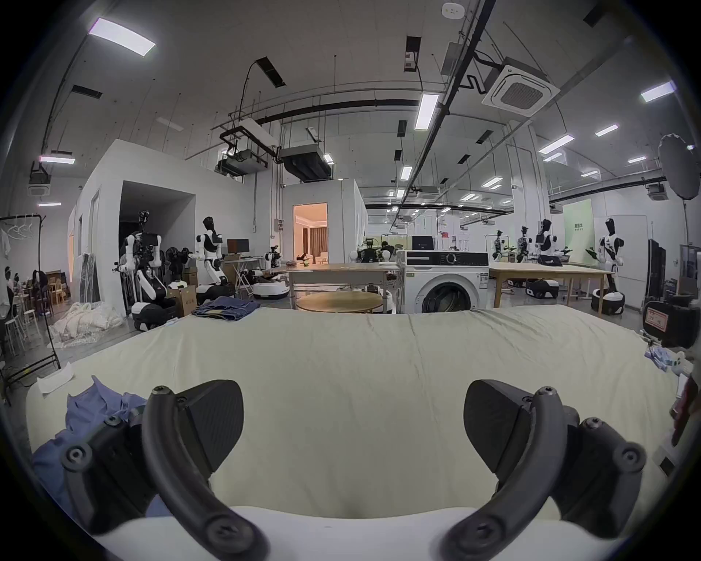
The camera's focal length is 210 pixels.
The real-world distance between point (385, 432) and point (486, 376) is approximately 1 foot.
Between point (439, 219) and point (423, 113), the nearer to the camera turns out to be point (423, 113).
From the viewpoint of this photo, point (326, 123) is 18 feet away.
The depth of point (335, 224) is 20 feet.
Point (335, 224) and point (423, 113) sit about 13 feet from each other.
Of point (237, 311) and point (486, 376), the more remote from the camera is point (237, 311).
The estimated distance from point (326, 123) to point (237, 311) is 24 feet.
